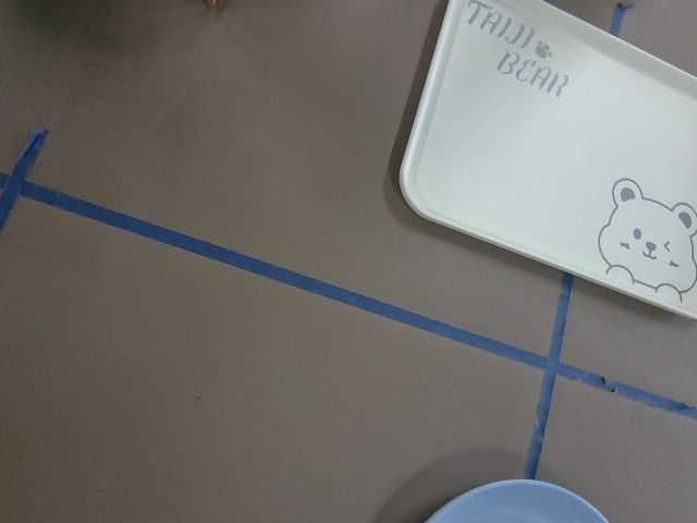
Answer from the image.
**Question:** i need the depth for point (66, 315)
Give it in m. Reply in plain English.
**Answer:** Along the camera's viewing axis, point (66, 315) is 0.317 meters out.

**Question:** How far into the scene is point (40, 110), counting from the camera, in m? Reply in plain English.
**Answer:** Seen from the camera, point (40, 110) lies at a depth of 0.331 meters.

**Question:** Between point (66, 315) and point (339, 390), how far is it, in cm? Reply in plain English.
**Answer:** The estimated distance from point (66, 315) to point (339, 390) is 18.2 centimeters.

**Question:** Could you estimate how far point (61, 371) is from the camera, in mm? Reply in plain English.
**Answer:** In camera coordinates, point (61, 371) has a depth of 311 millimeters.

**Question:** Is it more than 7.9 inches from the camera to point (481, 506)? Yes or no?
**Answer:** yes

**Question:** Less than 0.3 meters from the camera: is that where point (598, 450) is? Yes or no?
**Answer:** no

